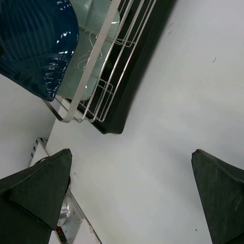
The gripper must shift which way to line up with the leaf plate at [30, 46], left or right?
Answer:
Left.
what's the forward distance to the leaf plate at [30, 46] from the fingertips along the approach axis
Answer:
About 0.235 m.
